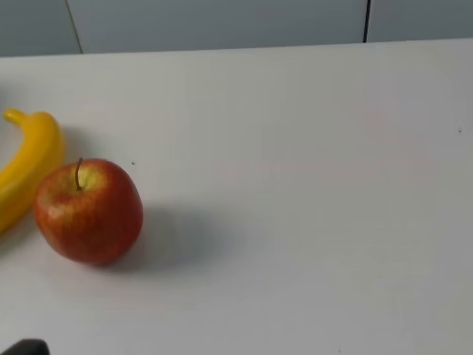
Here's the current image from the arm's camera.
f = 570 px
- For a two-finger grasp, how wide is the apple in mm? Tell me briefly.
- About 77 mm, judging by the image.
